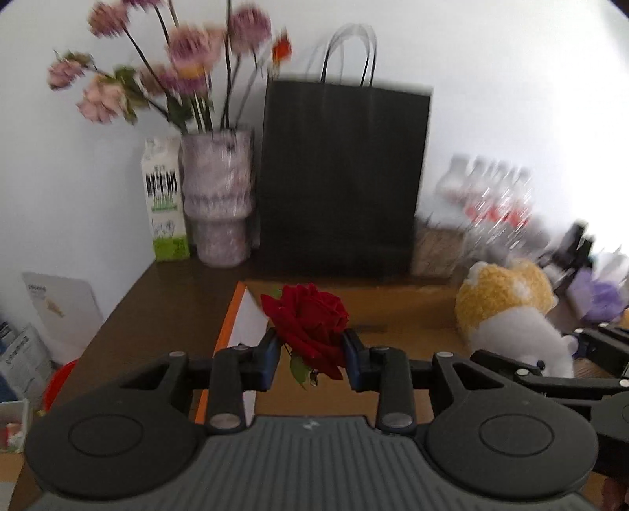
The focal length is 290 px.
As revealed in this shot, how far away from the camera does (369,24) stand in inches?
15.63

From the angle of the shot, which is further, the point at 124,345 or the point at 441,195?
the point at 441,195

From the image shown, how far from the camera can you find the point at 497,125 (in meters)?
0.471

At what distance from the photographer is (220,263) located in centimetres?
51.9

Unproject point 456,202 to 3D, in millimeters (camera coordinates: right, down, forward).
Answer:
(291, -122, 535)

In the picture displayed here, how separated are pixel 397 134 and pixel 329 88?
12.5 centimetres

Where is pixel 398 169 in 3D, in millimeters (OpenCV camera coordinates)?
(134, -145, 425)

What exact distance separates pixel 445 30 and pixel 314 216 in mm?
455

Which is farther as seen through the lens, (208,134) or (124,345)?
(208,134)

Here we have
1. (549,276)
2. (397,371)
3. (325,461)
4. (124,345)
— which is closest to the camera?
(325,461)

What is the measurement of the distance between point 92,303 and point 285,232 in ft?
2.348

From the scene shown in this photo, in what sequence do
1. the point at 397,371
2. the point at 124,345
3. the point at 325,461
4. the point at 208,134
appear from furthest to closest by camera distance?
the point at 208,134
the point at 124,345
the point at 397,371
the point at 325,461

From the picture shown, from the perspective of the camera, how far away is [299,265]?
51.2 cm

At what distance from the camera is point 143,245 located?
63.1cm

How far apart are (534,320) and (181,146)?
0.513 metres

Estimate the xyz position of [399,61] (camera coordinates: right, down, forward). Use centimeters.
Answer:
(16.1, -37.2, 43.0)

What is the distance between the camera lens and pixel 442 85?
17.57 inches

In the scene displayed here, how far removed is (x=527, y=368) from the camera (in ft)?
0.380

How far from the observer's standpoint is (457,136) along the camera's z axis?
0.494 metres

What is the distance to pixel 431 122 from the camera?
1.592 ft

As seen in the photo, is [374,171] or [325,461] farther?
[374,171]

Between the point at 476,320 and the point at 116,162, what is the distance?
2.335ft

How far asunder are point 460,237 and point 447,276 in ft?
0.278
